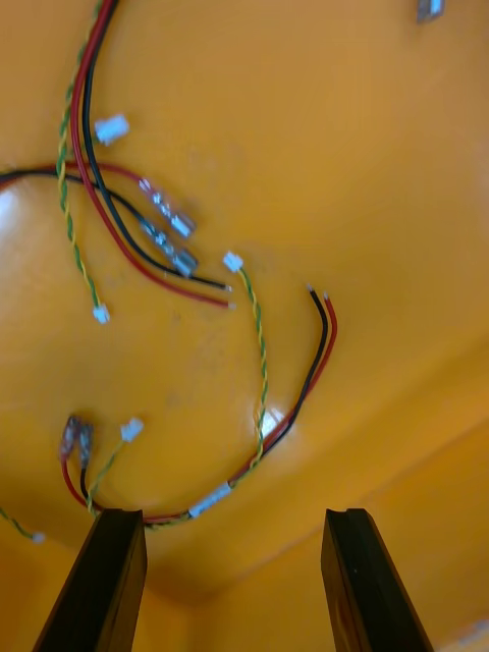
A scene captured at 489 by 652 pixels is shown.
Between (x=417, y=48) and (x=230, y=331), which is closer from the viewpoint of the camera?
(x=417, y=48)

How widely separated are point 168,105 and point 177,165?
16 mm

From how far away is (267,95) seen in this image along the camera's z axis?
115 millimetres

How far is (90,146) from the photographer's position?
0.114 metres

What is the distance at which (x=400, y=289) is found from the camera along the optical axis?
0.146m

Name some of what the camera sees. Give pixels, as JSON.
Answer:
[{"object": "cables", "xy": [264, 397]}]

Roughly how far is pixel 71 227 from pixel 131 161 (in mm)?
28

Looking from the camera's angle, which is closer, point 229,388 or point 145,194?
point 145,194

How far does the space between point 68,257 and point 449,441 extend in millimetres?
177

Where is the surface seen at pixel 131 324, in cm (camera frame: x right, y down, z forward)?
(-3.7, 0.0, 14.5)

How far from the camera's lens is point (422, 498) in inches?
7.05

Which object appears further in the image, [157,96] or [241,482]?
[241,482]

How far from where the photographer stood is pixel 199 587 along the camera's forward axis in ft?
0.720

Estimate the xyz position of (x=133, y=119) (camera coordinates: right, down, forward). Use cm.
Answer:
(-2.9, -6.0, 11.6)

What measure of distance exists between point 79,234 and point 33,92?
41 millimetres

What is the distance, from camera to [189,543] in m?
0.202

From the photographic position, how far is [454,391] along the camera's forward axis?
0.169 metres

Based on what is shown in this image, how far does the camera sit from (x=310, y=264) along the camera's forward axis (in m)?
0.139
